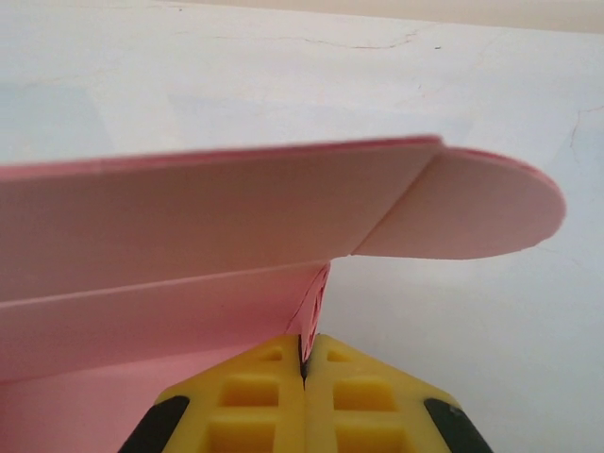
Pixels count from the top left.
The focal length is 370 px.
Is it more than 3 cm from the camera to the paper box @ column 189, row 226? (yes/no)

Yes

Is it more than 4 cm from the camera to the point at column 228, row 377? (yes/no)

Yes

Is it more than 38 cm from the camera to the point at column 75, row 109? (yes/no)

No

Is it more than 7 cm from the camera to the point at column 523, row 374? (yes/no)

Yes

Is it more than 20 cm from the camera to the point at column 263, row 22? (yes/no)

Yes

Is it more than 20 cm from the camera to the point at column 159, row 381? (yes/no)

No

How long would a straight line from the paper box @ column 189, row 226 to the point at column 523, row 374 be? A rough figure will do.

17 cm

Say the depth of the point at column 363, row 390. A rough figure will do.

7 cm

